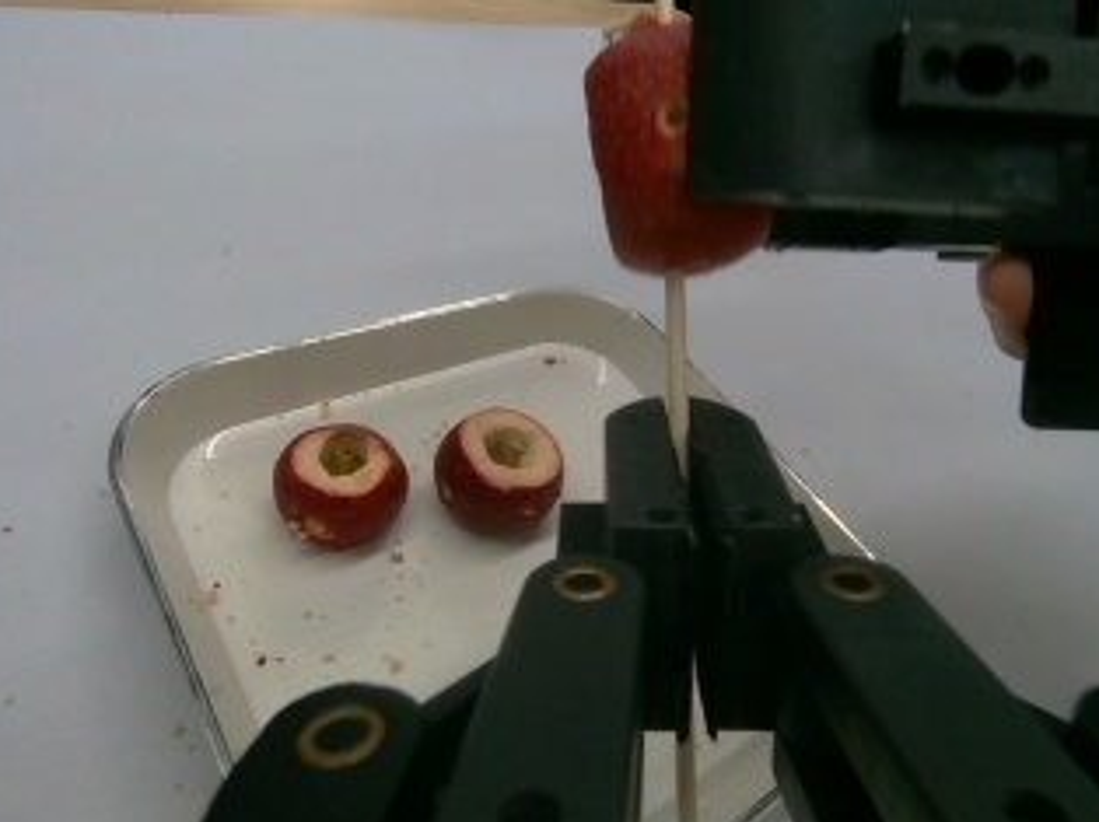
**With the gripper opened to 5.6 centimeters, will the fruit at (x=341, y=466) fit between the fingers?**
Yes.

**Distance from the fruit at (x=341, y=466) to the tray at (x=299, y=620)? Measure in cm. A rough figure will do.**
4 centimeters.

